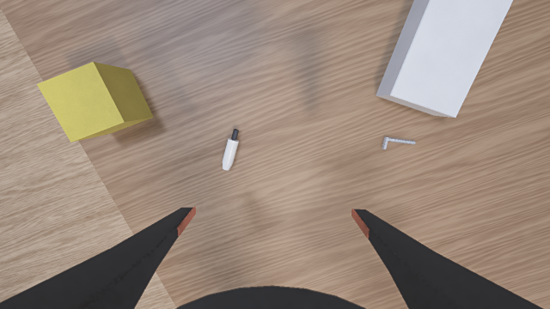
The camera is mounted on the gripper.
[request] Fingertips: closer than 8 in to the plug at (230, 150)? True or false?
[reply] true
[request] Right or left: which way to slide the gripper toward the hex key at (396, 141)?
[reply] right
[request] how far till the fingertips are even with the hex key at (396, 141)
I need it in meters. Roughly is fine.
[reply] 0.10
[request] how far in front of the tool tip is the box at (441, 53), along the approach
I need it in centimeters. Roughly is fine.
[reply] 7
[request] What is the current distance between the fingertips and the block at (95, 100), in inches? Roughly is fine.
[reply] 6
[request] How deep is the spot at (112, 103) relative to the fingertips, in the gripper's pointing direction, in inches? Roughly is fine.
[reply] 2
